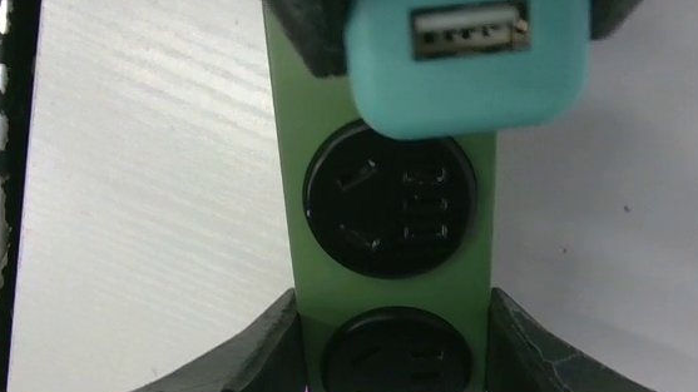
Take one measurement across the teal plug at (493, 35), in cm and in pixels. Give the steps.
Actual size ≈ 2.5 cm
Opposite edges: (345, 35), (588, 35)
Size in pixels = 588 - 345 = 243 px
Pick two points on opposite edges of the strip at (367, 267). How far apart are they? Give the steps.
Actual size ≈ 4.3 cm
Opposite edges: (294, 276), (490, 254)
Size in pixels = √((490 - 294)² + (276 - 254)²) = 197 px
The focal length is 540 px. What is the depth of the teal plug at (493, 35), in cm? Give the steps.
Distance from the camera = focal length × actual size / size in pixels = 540 × 2.5 / 243 = 5.6 cm
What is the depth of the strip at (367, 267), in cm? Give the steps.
Distance from the camera = focal length × actual size / size in pixels = 540 × 4.3 / 197 = 11.8 cm
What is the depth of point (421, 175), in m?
0.106
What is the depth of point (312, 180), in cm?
10.7
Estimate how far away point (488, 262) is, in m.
0.119
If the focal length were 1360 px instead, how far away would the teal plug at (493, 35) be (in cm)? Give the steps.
Distance from the camera = focal length × actual size / size in pixels = 1360 × 2.5 / 243 = 14.0 cm
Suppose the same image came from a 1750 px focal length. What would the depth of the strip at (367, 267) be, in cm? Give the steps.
Distance from the camera = focal length × actual size / size in pixels = 1750 × 4.3 / 197 = 38.2 cm
